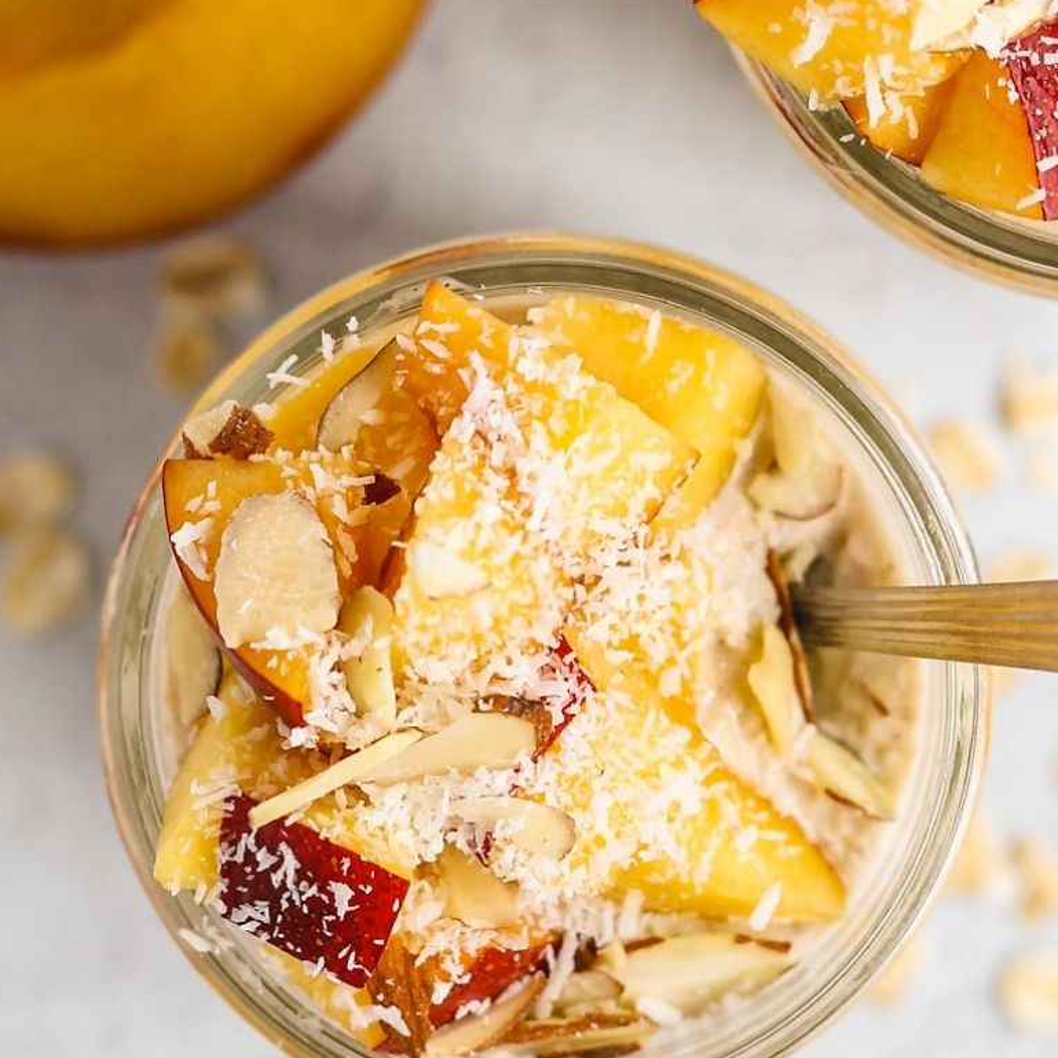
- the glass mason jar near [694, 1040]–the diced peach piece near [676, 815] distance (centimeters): 3.5
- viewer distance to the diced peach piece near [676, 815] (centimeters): 28.5
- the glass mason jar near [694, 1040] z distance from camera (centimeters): 30.9
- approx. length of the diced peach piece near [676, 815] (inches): 1.1
